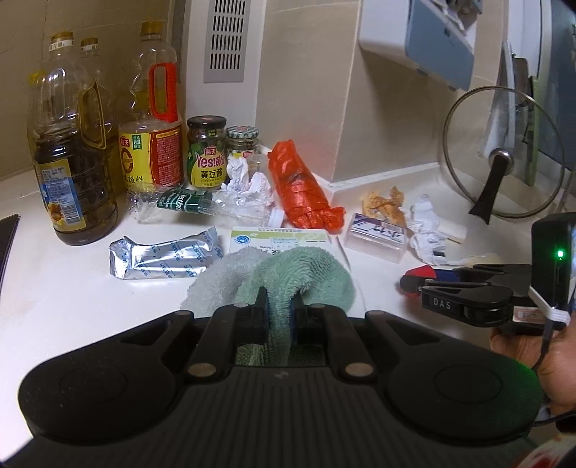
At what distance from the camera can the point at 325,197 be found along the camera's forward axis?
0.388 m

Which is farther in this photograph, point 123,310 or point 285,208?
point 285,208

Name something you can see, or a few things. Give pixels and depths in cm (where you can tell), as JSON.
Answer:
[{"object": "green cloth", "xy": [306, 274]}, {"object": "glass pot lid", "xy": [504, 162]}, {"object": "white counter", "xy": [54, 306]}, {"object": "crushed bottle", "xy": [187, 207], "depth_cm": 31.4}, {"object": "silver foil pack", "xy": [166, 256], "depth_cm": 27.8}]

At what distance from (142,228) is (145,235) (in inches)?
0.70

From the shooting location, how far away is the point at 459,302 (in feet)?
0.551

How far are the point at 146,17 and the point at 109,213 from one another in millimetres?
330

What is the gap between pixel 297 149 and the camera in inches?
16.99

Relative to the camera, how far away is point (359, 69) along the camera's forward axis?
302 millimetres

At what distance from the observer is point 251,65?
1.435 ft

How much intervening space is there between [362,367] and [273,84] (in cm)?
47.6

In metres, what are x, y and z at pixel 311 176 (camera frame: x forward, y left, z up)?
(0.374, -0.044, 0.072)

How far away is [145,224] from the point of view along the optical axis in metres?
0.357

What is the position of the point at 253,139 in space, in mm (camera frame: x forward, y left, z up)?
(448, 47, 152)

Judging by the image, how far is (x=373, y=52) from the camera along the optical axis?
27.8cm

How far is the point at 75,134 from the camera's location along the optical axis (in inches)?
9.37

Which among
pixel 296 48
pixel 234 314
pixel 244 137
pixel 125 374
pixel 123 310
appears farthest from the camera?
pixel 244 137

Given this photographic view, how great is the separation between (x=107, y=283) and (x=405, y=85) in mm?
522

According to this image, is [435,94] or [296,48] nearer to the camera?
[296,48]
